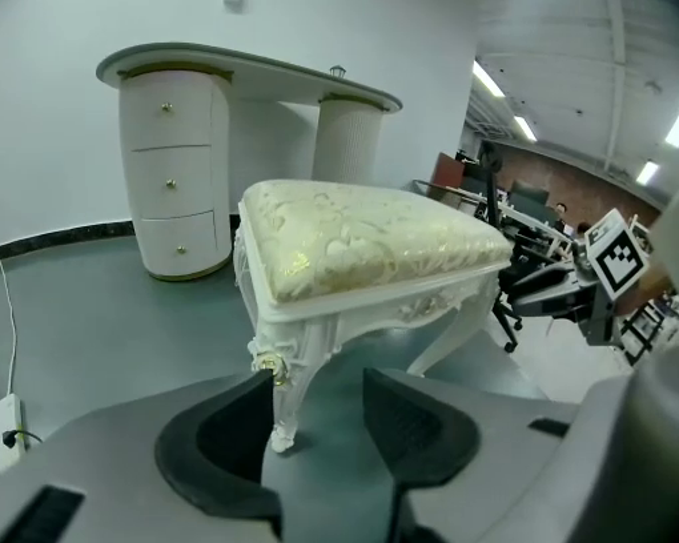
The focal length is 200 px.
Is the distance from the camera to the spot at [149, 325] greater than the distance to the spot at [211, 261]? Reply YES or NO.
NO.
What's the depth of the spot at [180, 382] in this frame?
36.3 cm.
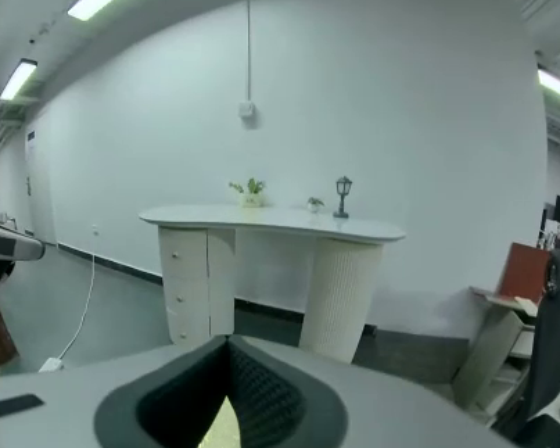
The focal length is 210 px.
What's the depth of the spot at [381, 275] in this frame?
117.2 cm.
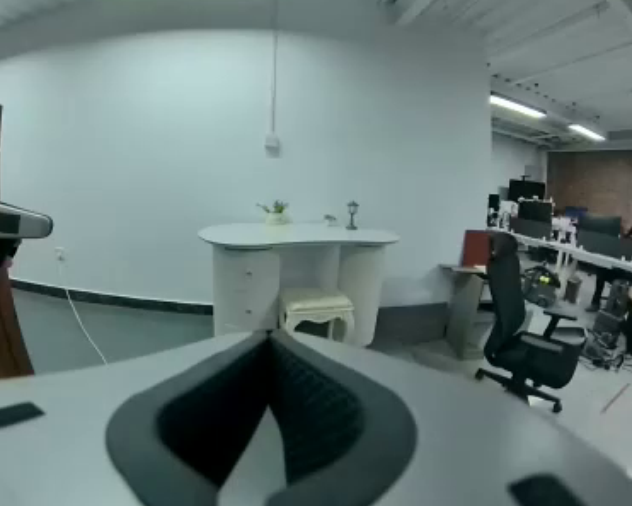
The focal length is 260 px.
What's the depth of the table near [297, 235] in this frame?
147.1 cm.
